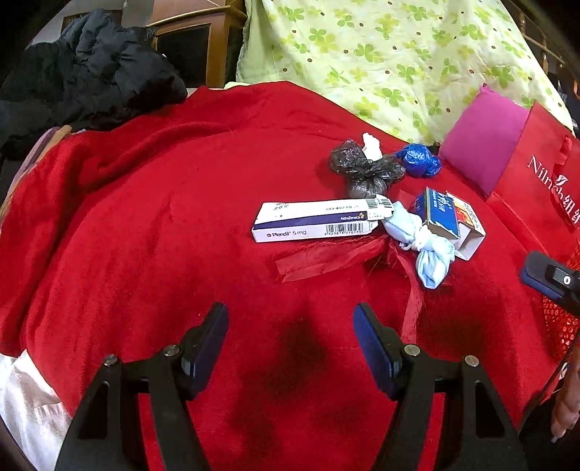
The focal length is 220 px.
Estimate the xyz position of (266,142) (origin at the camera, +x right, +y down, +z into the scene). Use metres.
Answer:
(-0.042, -0.200, 0.385)

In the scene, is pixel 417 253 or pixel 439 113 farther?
pixel 439 113

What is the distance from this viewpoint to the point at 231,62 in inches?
27.22

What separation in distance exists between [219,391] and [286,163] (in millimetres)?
313

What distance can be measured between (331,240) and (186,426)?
0.573 ft

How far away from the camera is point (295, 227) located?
19.2cm

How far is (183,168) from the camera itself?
0.941 ft

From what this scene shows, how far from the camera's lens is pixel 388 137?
566 mm

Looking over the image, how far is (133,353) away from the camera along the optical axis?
123 millimetres

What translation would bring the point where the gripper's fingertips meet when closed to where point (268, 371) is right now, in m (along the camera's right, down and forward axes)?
(-0.014, 0.048, 0.003)

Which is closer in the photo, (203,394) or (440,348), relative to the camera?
(203,394)

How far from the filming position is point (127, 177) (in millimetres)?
264

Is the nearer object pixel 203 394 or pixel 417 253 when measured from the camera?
pixel 203 394

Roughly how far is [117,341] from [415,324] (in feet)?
0.785

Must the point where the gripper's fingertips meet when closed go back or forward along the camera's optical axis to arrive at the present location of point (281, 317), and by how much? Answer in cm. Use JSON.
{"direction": "forward", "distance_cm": 3.0}

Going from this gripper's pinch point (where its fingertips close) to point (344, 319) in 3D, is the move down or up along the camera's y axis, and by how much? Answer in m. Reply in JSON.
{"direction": "down", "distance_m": 0.021}

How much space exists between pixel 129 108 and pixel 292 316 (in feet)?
1.670

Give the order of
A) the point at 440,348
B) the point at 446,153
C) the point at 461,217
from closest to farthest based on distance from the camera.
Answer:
the point at 440,348
the point at 461,217
the point at 446,153

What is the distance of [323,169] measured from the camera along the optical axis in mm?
335

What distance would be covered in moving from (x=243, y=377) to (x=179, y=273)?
0.101 metres

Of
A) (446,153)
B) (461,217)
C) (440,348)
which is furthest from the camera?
(446,153)

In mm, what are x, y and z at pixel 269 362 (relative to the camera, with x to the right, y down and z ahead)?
(-14, 77, 138)

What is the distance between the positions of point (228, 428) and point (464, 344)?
214 mm

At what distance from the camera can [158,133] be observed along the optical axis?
0.316 meters

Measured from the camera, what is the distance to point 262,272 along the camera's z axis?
18.5 cm

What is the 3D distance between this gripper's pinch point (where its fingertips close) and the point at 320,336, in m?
0.044

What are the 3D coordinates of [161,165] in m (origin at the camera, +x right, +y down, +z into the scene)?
(-0.202, -0.132, 0.291)
